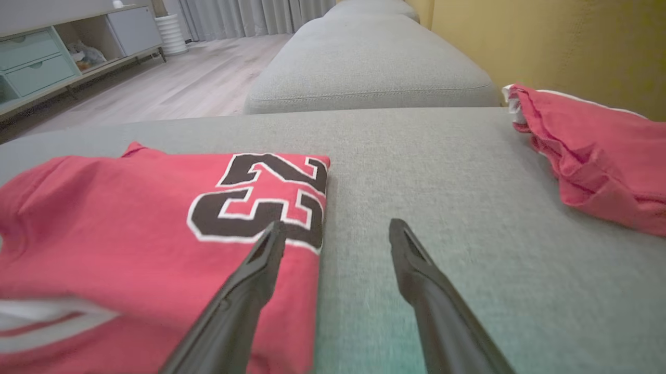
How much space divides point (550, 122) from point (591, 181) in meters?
0.061

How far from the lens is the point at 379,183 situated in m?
0.207

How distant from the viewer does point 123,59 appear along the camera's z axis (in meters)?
2.103

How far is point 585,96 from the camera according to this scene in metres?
0.410

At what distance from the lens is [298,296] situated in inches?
4.57

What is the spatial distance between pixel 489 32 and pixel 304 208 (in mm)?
745

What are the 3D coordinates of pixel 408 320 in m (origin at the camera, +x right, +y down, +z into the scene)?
(0.038, 0.058, 0.131)

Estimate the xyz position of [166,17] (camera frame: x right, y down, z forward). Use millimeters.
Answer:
(-1717, -1967, 2549)

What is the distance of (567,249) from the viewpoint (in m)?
0.154

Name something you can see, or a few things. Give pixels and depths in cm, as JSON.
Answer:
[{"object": "yellow backrest", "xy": [547, 46], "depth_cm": 41.8}]

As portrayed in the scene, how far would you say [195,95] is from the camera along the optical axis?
1644 millimetres

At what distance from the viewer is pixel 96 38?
2.017 meters

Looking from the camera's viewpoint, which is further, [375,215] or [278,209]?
[375,215]

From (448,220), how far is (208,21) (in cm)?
419.4

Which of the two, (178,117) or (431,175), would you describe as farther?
(178,117)

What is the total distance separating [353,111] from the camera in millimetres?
347

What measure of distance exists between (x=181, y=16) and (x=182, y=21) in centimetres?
5.7

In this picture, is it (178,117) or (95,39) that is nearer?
(178,117)
